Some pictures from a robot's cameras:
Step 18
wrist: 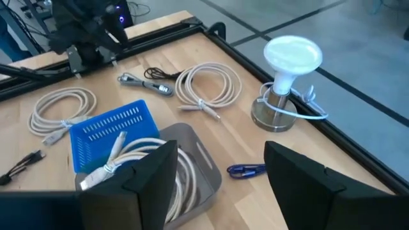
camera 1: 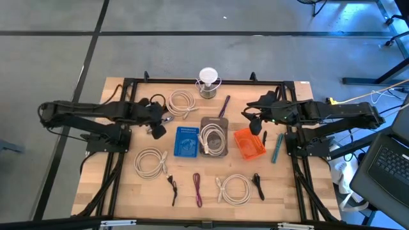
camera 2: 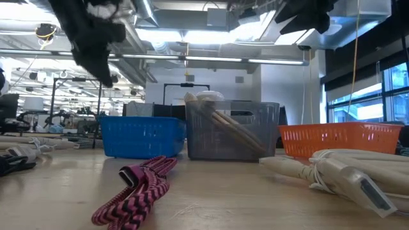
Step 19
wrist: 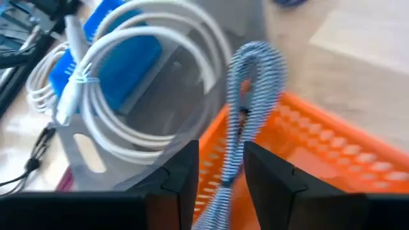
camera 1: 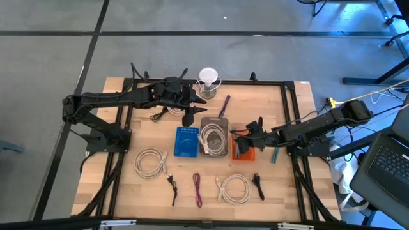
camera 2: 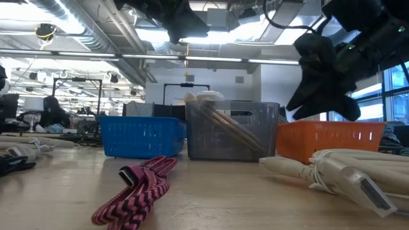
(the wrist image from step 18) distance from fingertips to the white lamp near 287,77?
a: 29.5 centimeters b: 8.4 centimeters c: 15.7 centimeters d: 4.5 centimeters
a
